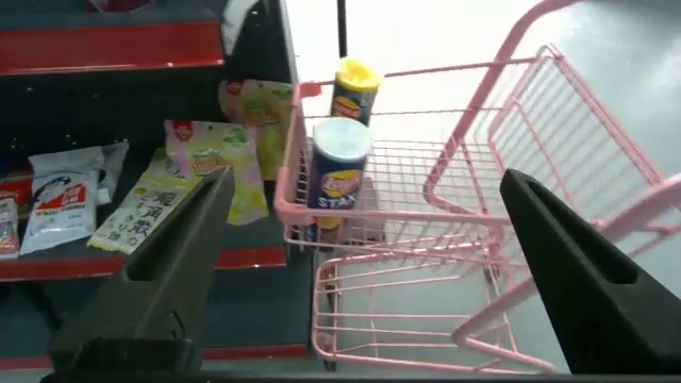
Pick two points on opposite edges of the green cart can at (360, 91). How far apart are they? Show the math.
Actual size ≈ 5.8 cm
Edge pixels: (334, 85), (375, 95)
Size in the image = √((375 − 334)² + (95 − 85)²) = 42 px
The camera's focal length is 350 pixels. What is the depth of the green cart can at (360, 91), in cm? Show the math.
Distance = focal length × actual size / size in the image = 350 × 5.8 / 42 = 48.3 cm
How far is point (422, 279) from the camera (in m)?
1.184
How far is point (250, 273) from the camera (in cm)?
104.5
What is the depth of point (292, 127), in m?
0.553
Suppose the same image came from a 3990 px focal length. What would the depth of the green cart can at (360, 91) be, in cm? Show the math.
Distance = focal length × actual size / size in the image = 3990 × 5.8 / 42 = 551.0 cm
